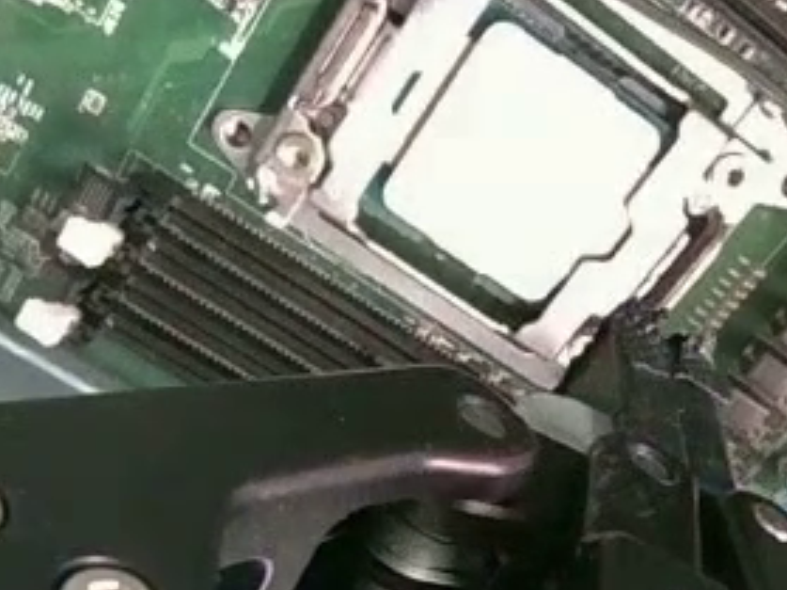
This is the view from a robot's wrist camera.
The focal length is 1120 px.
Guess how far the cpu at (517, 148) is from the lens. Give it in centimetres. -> 20.9 centimetres
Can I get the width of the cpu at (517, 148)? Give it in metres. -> 0.042 metres
